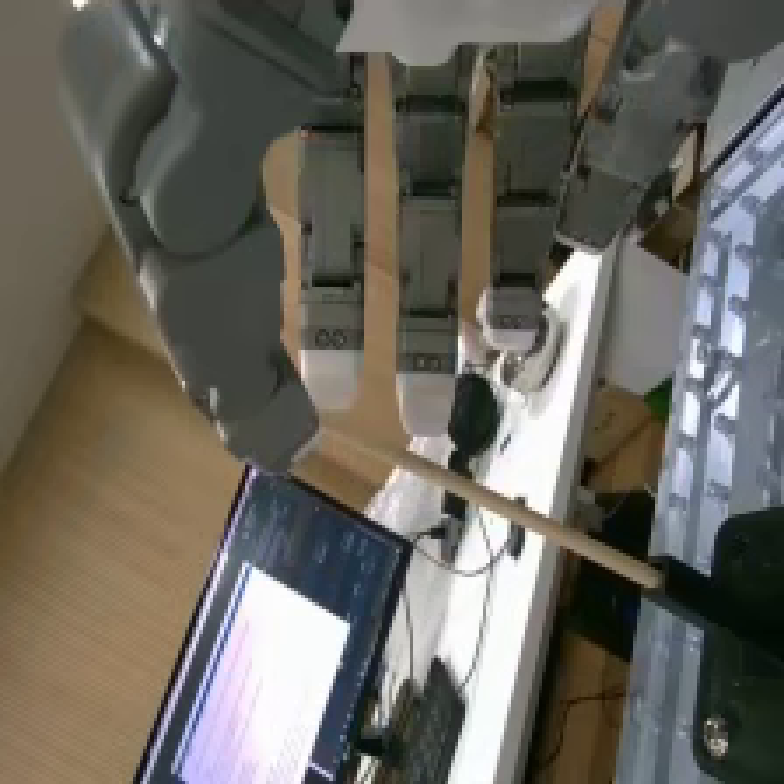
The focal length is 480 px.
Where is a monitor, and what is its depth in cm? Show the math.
Pixel: (274, 673)
Edges: (194, 624), (372, 688)
Span in pixels = sqrt((372 - 194)**2 + (688 - 624)**2) = 189 px
Actual span ~ 31.8 cm
Depth = focal length * actual span / span in pixels = 480 * 31.8 / 189 = 80.8 cm
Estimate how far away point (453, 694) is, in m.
0.605
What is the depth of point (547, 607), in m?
0.504
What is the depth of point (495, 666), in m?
0.536
